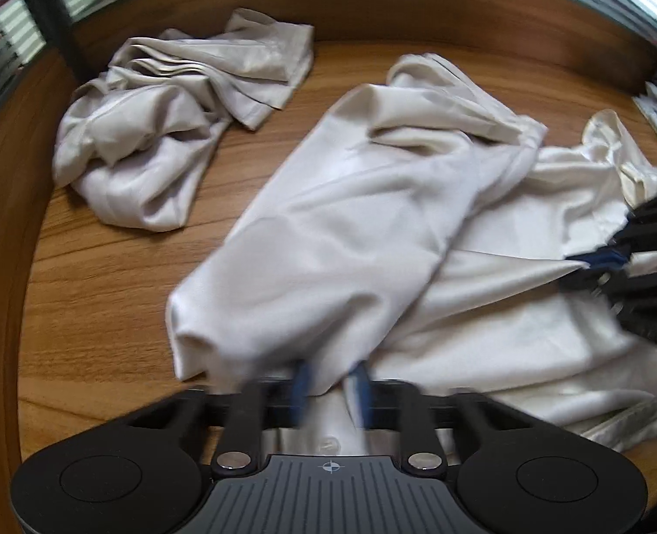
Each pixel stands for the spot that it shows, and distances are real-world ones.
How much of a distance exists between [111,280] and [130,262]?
2.3 centimetres

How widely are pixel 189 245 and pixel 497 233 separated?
215 mm

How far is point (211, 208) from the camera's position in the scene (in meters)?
0.24

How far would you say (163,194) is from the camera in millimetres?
230

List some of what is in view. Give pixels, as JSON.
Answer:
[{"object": "cream shirt", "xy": [356, 229]}]

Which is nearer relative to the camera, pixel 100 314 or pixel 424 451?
pixel 424 451

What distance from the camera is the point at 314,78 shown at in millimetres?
305

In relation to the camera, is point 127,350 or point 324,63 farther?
point 324,63

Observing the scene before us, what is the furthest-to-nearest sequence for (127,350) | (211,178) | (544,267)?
(211,178) → (127,350) → (544,267)

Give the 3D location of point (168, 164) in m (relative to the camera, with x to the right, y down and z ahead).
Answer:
(-0.125, -0.082, 0.226)

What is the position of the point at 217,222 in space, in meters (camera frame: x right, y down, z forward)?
(-0.083, -0.034, 0.234)

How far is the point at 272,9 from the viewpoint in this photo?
11.62 inches

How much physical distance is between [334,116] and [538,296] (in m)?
0.19

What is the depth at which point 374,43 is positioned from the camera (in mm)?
339

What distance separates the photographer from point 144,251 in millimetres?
227

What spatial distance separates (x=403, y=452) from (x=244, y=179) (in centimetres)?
23.5

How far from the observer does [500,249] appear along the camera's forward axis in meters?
0.19

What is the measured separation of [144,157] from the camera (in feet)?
0.75
